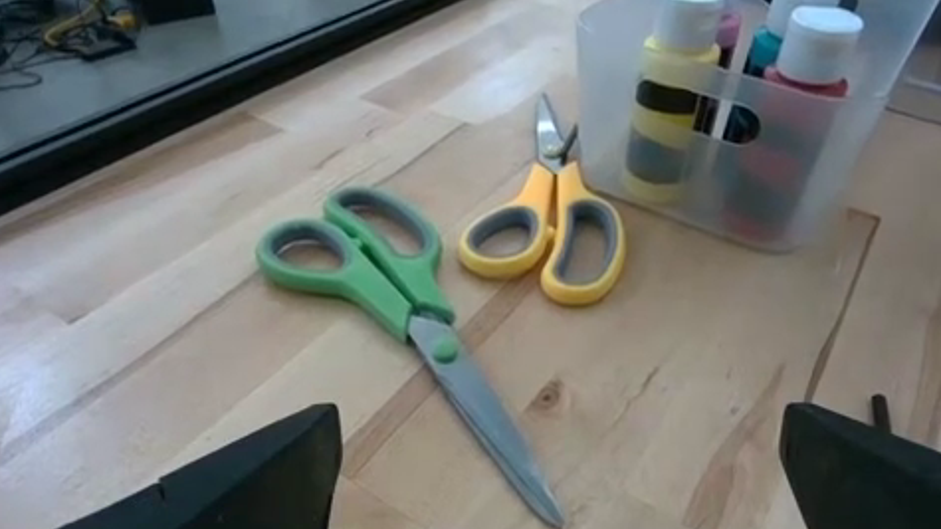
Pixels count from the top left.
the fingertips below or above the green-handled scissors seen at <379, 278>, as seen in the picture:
below
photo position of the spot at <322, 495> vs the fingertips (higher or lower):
lower
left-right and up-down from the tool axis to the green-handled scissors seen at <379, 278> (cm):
6.6 left, then 2.4 down
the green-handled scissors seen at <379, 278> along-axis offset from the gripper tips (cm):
16.9
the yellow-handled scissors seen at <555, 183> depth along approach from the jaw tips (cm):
24.4
